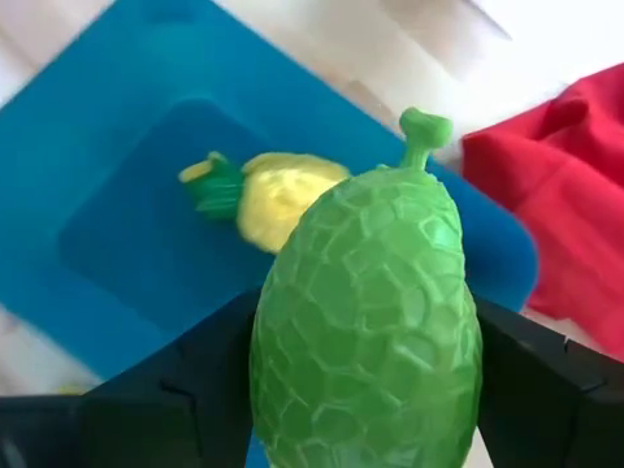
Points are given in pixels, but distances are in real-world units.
The vector from point x=531, y=276 to point x=399, y=364 has a length of 105 millimetres.
Along the camera's viewing axis, point x=399, y=364 is 67 millimetres out.
Point x=531, y=276 appears at a camera distance of 149 millimetres.
